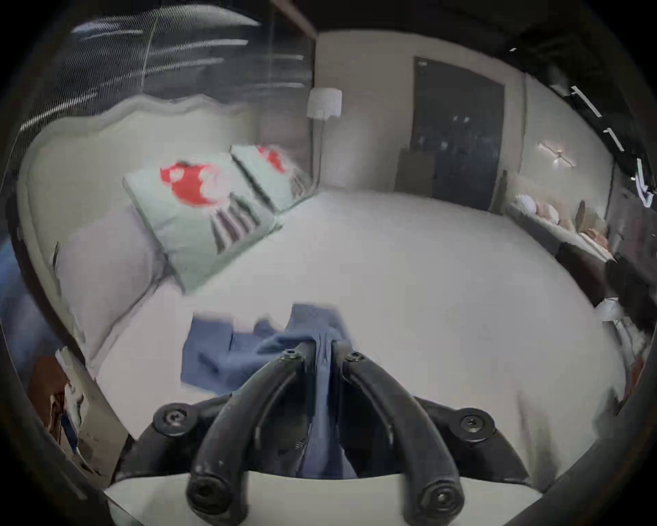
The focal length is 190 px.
Tell me if the surface at (339, 199) is nearer to the camera than 2000 millimeters. True or false?
true

Which sits further from the lens, the surface at (467, 123) or the surface at (365, 208)?
the surface at (467, 123)

What is the distance between the camera and the surface at (261, 306)? Roughly is fine.
372 millimeters

